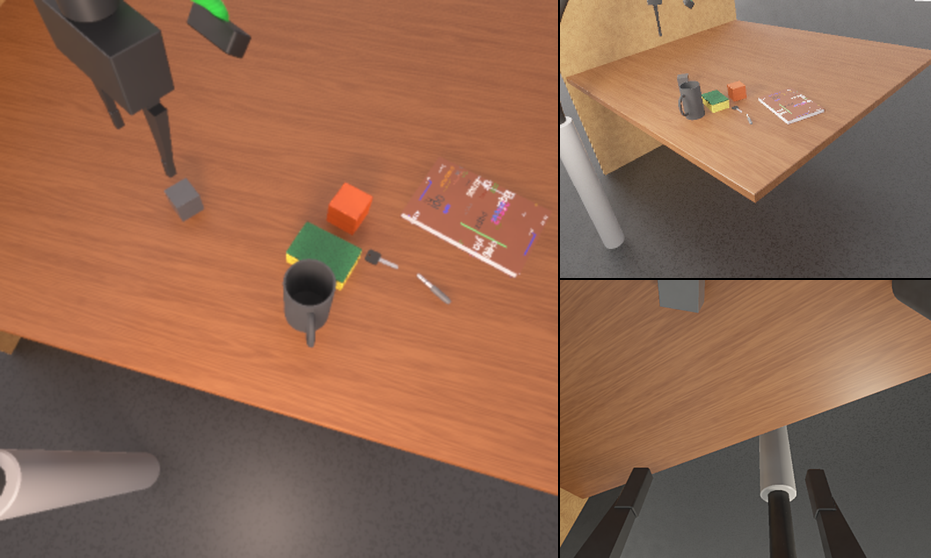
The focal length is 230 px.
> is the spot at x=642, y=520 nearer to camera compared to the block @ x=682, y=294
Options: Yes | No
No
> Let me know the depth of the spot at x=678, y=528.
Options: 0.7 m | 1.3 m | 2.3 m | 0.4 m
2.3 m
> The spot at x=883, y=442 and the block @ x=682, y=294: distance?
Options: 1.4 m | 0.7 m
1.4 m
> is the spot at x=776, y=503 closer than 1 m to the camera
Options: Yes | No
Yes
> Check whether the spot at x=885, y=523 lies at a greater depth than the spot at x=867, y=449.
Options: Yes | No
Yes
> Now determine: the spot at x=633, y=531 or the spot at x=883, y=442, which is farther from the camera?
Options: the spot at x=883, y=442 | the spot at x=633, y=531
the spot at x=633, y=531
